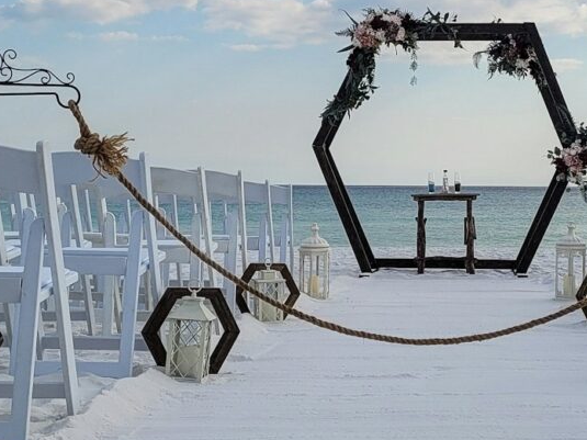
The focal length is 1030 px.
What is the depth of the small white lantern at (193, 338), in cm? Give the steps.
Endpoints: (197, 294), (181, 378)
Real size: about 33.5 cm
Size in the image = sqrt((197 - 181)^2 + (378 - 294)^2) = 86 px
Distance from the camera = focal length * real size / size in the image = 1030 * 33.5 / 86 = 401.2 cm
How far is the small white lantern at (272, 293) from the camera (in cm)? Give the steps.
Endpoints: (270, 268), (271, 323)
Real size: about 32.3 cm
Size in the image = sqrt((271 - 270)^2 + (323 - 268)^2) = 55 px
Distance from the camera = focal length * real size / size in the image = 1030 * 32.3 / 55 = 604.9 cm
